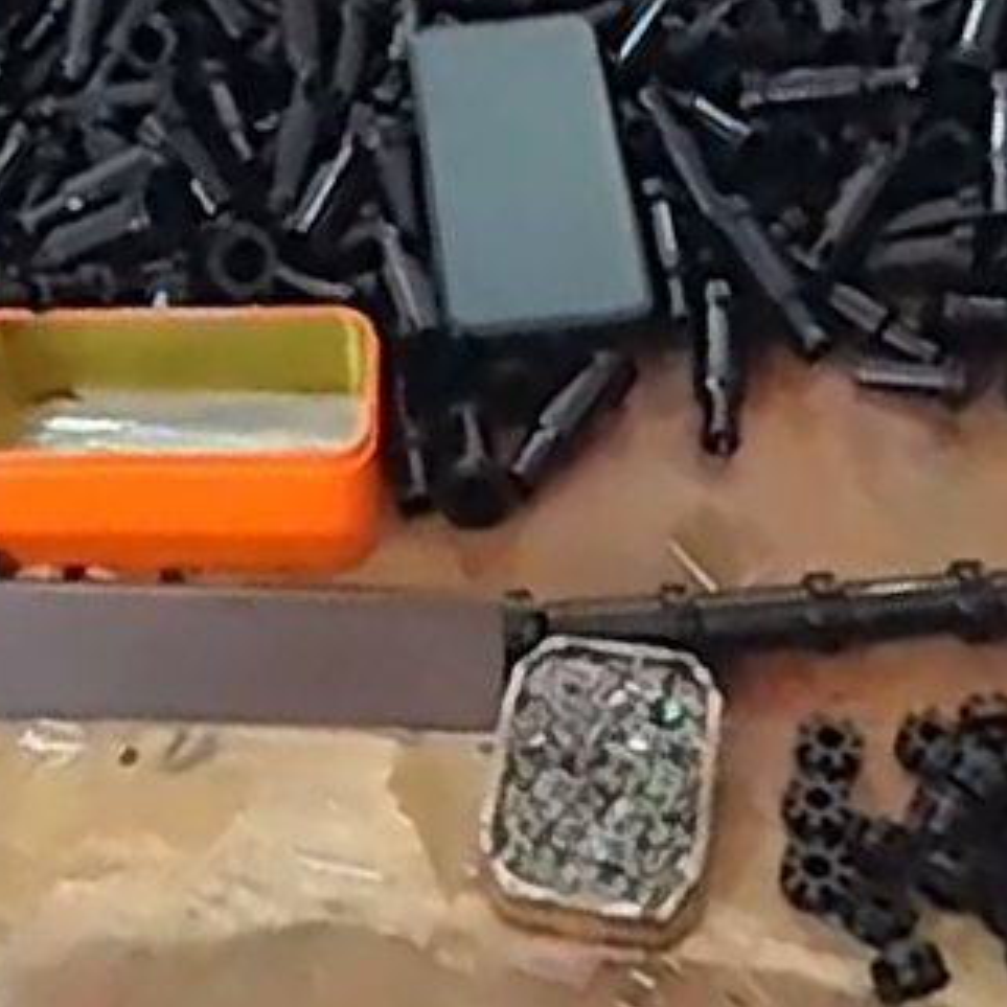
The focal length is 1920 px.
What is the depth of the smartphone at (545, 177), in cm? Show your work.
Edge pixels: (511, 20), (549, 335)
Physical size parallel to the image plane: about 11.9 cm
Apparent size = sqrt((549 - 511)^2 + (335 - 20)^2) = 317 px
Distance = focal length * physical size / apparent size = 1920 * 11.9 / 317 = 72.1 cm
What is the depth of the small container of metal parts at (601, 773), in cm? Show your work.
Edge pixels: (599, 639), (599, 941)
Physical size parallel to the image plane: about 8.6 cm
Apparent size = 941 - 639 = 302 px
Distance = focal length * physical size / apparent size = 1920 * 8.6 / 302 = 54.7 cm
